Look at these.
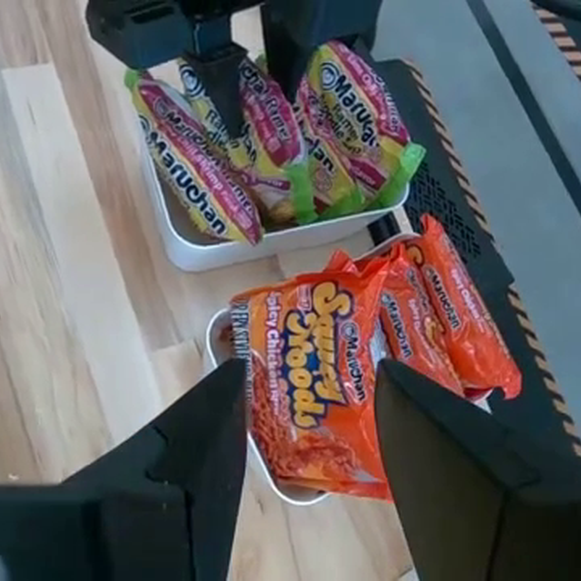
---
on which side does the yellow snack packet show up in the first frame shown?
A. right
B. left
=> B
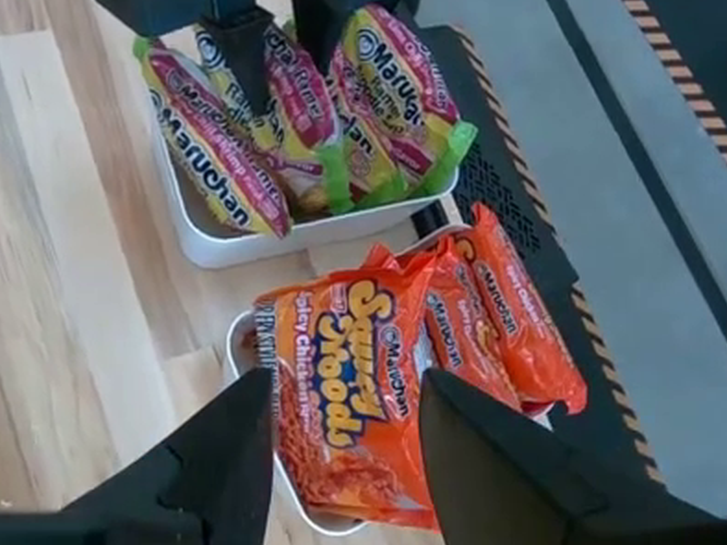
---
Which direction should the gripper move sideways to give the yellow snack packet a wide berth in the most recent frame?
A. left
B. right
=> B
